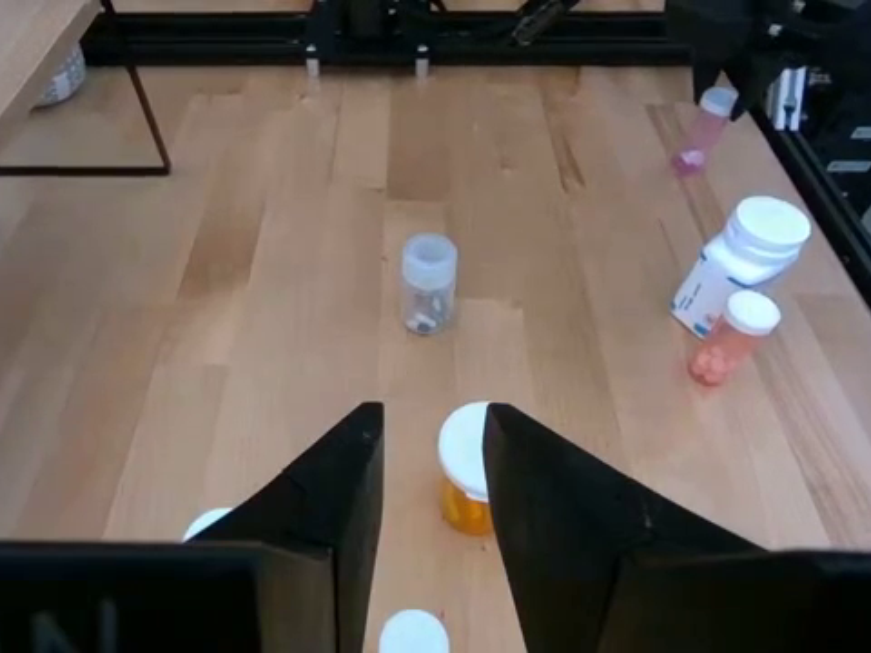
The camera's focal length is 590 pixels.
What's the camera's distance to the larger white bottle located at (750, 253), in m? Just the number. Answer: 0.326
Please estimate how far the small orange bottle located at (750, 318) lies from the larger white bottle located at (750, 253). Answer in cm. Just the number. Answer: 4.0
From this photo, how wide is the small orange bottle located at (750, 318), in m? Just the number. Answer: 0.025
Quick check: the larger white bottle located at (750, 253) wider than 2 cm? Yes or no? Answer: Yes.
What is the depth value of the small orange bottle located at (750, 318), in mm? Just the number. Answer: 312
